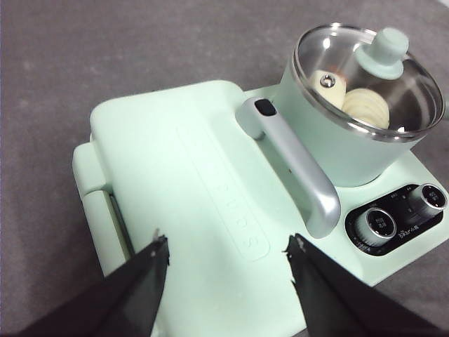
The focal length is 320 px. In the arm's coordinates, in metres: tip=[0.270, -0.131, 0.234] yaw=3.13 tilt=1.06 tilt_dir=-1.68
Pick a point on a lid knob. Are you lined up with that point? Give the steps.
Lid knob: pixel (379, 57)
Going straight down, the gripper lands at: (203, 327)
Gap right in the image ≈ 0.144 m
Gap up in the image ≈ 0.211 m
Image right, in the arm's axes = (cos(yaw), sin(yaw)) = (cos(3.13), sin(3.13)) = (-1.000, 0.012)
Image up, in the arm's axes = (-sin(yaw), cos(yaw)) = (-0.012, -1.000)
Move = gap right · image right + gap up · image up = 0.144 · (-1.000, 0.012) + 0.211 · (-0.012, -1.000) = (-0.147, -0.209) m
Target = tip + move = (0.270, -0.131) + (-0.147, -0.209) = (0.123, -0.340) m
Distance to move = √((-0.147)² + (-0.209)²) = 0.256 m
Lined up (within 0.02 m)? 0.256 ≥ 0.02, so no
